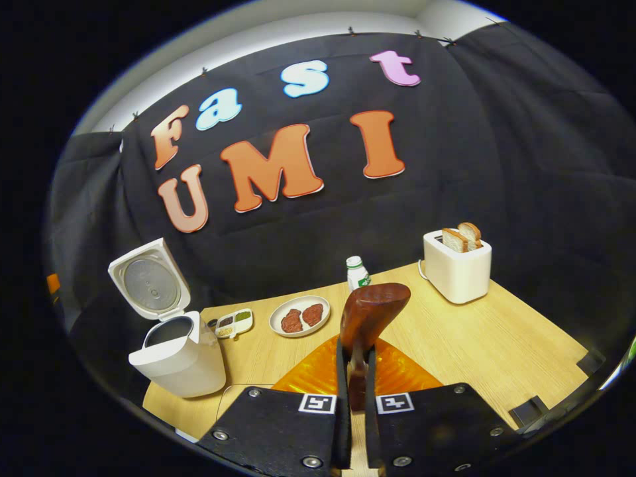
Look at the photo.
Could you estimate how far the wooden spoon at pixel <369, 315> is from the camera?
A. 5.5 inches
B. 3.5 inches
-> B
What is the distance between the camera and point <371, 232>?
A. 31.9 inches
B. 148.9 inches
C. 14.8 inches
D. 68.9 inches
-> A
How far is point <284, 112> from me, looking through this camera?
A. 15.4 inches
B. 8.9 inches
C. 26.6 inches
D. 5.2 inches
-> C
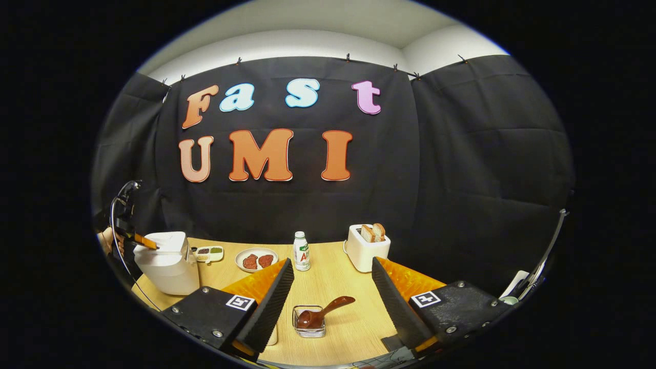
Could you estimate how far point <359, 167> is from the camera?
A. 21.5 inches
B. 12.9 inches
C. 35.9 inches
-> C
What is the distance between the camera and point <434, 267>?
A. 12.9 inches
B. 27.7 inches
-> B
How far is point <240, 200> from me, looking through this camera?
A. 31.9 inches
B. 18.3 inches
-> A
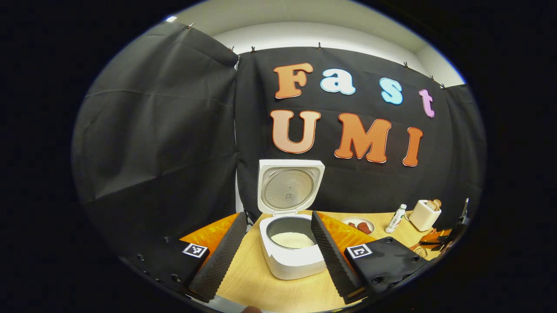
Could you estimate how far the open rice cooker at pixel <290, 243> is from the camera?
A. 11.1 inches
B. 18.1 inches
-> B
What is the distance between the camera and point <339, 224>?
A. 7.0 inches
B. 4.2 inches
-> B
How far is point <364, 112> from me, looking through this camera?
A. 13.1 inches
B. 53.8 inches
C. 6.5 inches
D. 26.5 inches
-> D
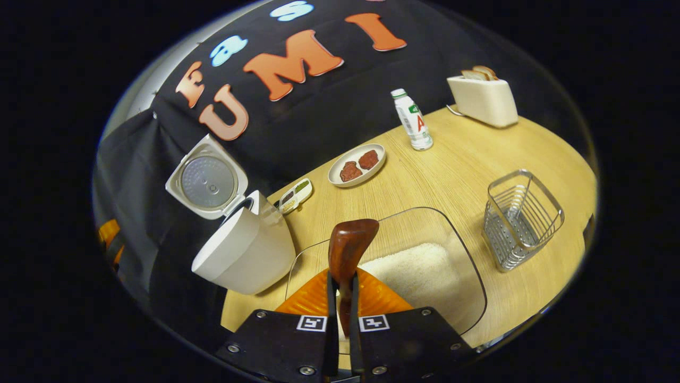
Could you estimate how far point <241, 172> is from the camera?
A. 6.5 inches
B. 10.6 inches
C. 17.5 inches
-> C
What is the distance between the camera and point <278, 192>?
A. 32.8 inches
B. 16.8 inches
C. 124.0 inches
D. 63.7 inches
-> A
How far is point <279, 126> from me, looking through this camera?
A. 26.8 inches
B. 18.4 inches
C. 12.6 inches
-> A
